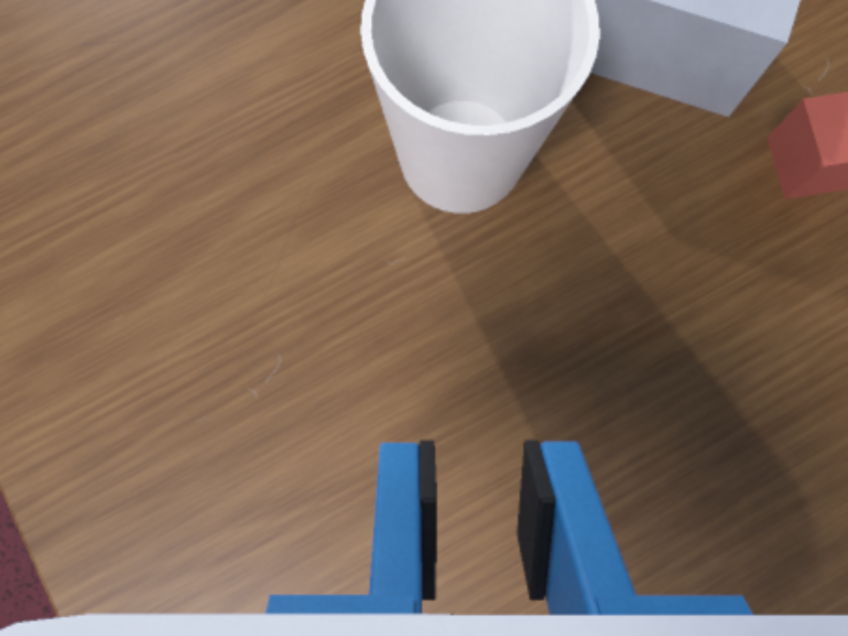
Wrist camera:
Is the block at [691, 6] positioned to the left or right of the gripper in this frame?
Right
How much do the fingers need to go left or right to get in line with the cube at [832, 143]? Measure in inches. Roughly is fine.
Right: 6 in
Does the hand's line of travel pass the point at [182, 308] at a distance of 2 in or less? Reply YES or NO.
NO
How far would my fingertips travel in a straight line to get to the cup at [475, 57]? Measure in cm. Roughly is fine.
About 22 cm
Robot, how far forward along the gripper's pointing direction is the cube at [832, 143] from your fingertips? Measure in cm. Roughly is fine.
About 19 cm
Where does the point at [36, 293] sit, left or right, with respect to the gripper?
Left
